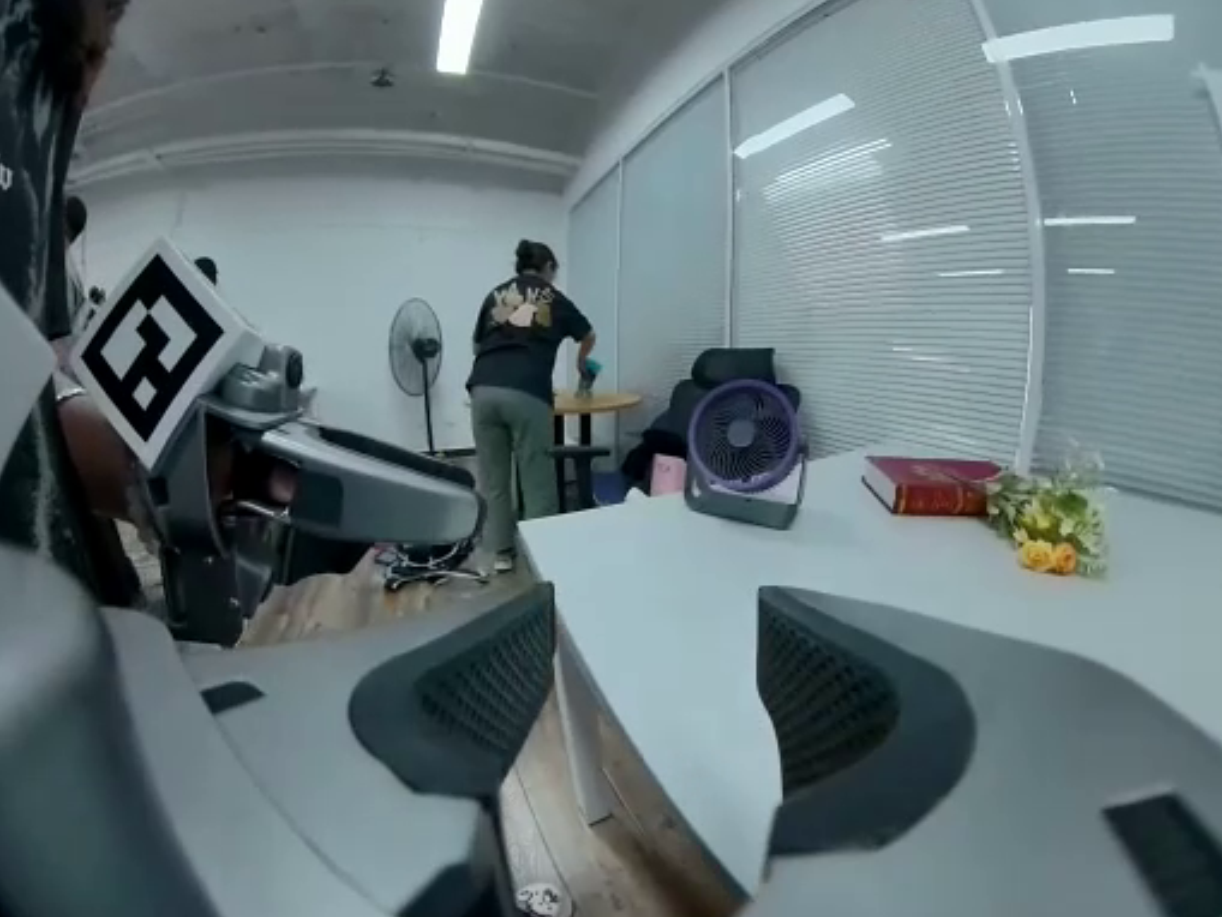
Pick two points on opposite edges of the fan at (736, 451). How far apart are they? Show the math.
Real size ~ 15.6 cm
Endpoints: (688, 448), (803, 457)
Apparent size = sqrt((803 - 688)**2 + (457 - 448)**2) = 115 px
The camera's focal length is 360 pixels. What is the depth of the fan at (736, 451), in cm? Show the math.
Distance from the camera = focal length * real size / apparent size = 360 * 15.6 / 115 = 48.8 cm
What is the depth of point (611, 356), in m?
2.60
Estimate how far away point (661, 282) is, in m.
1.98
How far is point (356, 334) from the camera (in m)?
2.71
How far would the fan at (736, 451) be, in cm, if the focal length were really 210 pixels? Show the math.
Distance from the camera = focal length * real size / apparent size = 210 * 15.6 / 115 = 28.5 cm
